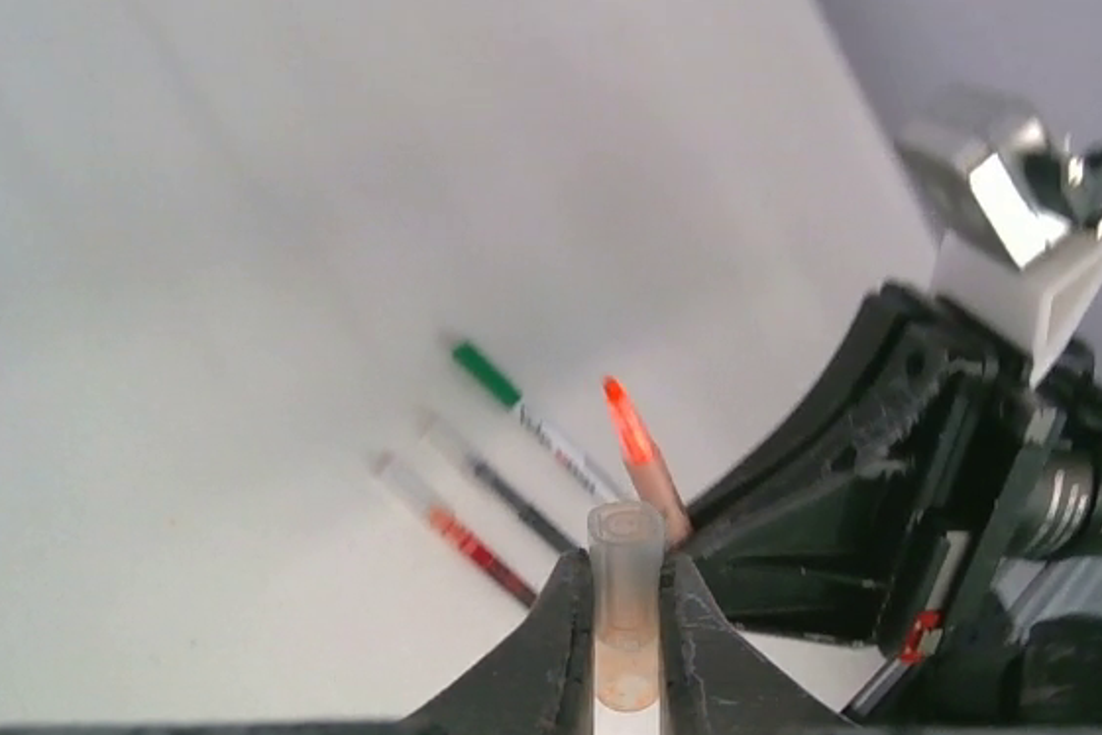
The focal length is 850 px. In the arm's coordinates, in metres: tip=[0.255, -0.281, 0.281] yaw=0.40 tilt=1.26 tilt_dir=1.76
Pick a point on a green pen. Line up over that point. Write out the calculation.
Green pen: pixel (574, 460)
Where the gripper would land: (298, 675)
Gap right in the image ≈ 0.124 m
Gap up in the image ≈ 0.117 m
Image right, in the arm's axes = (cos(yaw), sin(yaw)) = (cos(0.40), sin(0.40)) = (0.921, 0.389)
Image up, in the arm's axes = (-sin(yaw), cos(yaw)) = (-0.389, 0.921)
Move = gap right · image right + gap up · image up = 0.124 · (0.921, 0.389) + 0.117 · (-0.389, 0.921) = (0.069, 0.156) m
New position = tip + move = (0.255, -0.281) + (0.069, 0.156) = (0.324, -0.125) m
Length of the move = √(0.069² + 0.156²) = 0.171 m
Lined up before moving (within 0.02 m)? 0.171 ≥ 0.02, so no
